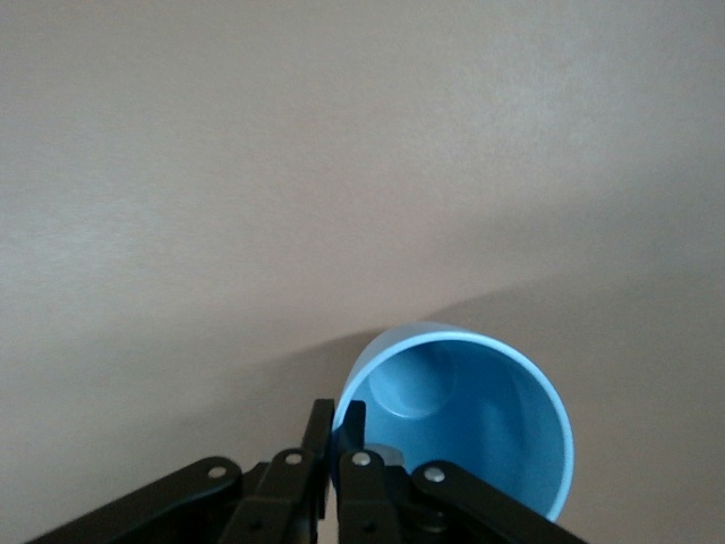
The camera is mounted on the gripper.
The distance between the lens and the blue cup at x=454, y=421 is 0.222 metres.
The distance between the lens and point x=424, y=26 is 0.231 metres.
The distance between the lens and point x=205, y=356 is 0.252 metres.
The distance between the lens and point x=700, y=358 is 0.254 metres.
The distance between the lens and point x=236, y=354 is 0.252 metres.
The distance between the lens and point x=543, y=172 is 0.241 metres.
Point x=582, y=353 lies at roughly 0.253 metres from the camera.
From where the picture was taken, point x=2, y=172 is about 0.237 metres away.
